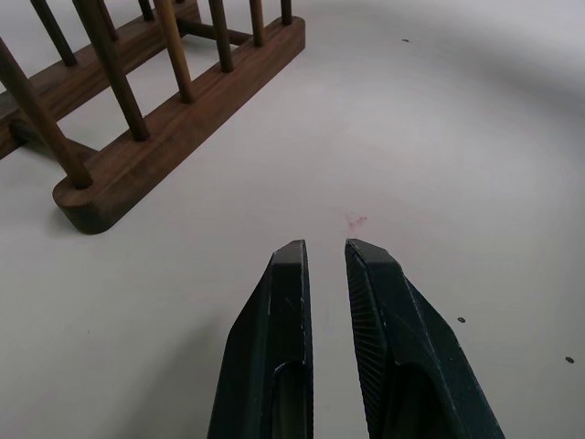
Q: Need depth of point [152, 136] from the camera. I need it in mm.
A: 181
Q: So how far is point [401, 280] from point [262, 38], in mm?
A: 212
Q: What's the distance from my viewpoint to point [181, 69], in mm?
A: 184
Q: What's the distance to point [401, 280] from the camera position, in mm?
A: 74
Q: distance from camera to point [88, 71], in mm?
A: 230
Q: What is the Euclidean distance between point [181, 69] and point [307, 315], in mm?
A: 161
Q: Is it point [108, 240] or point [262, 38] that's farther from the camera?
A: point [262, 38]
